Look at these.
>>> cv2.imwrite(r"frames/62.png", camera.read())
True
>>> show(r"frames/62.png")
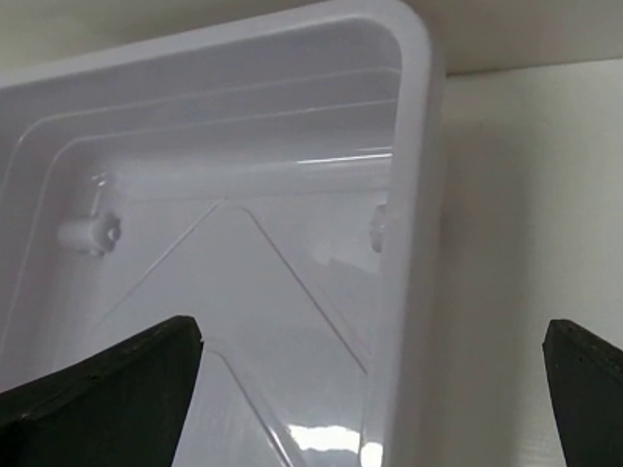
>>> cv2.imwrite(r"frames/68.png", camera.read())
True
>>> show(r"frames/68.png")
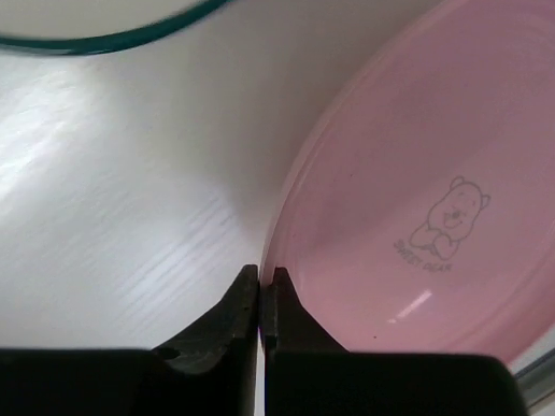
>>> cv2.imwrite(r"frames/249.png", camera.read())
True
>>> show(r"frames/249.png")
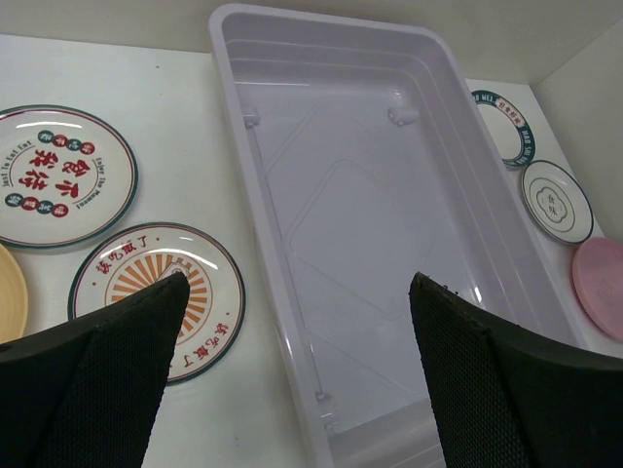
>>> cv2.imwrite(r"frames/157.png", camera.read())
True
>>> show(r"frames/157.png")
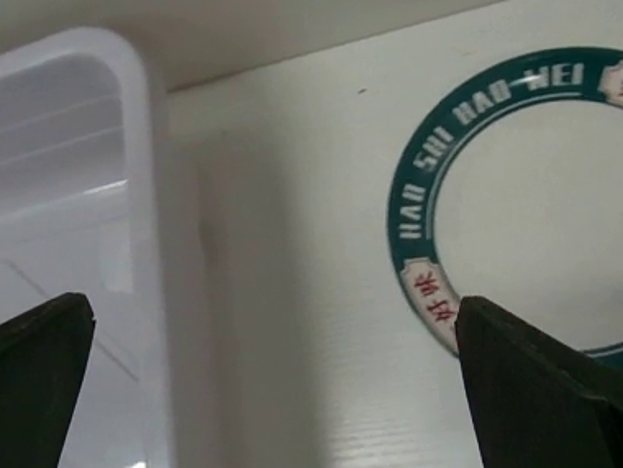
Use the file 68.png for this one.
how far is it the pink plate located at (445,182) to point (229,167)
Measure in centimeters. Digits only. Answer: 8.4
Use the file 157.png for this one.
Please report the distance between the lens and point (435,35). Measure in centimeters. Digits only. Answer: 38.1
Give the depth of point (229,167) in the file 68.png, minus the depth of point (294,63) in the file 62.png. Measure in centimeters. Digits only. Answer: -18.9
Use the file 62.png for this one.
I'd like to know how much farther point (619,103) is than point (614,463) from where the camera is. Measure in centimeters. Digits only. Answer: 24.0
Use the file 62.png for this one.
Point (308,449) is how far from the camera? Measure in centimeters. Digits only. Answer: 37.2
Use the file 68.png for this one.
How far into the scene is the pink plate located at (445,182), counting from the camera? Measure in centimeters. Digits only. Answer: 16.0
